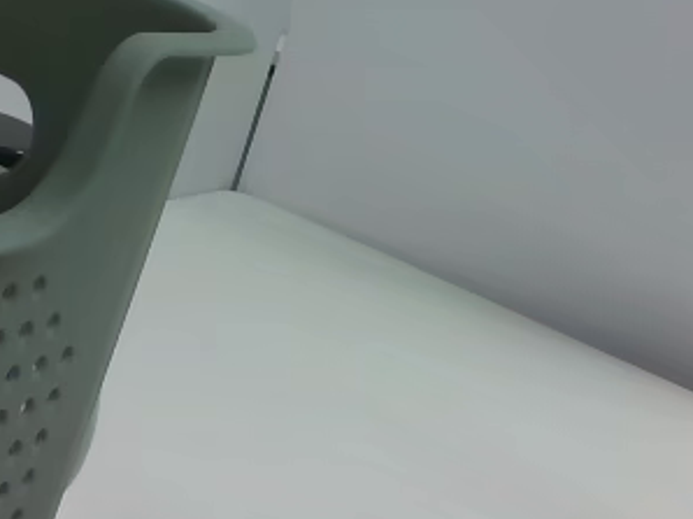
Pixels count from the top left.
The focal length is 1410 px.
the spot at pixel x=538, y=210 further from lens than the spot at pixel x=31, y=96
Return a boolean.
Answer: true
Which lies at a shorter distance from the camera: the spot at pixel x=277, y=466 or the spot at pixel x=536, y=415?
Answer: spot at pixel x=277, y=466
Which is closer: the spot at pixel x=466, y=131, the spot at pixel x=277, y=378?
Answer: spot at pixel x=277, y=378
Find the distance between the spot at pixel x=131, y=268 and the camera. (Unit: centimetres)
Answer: 31.9
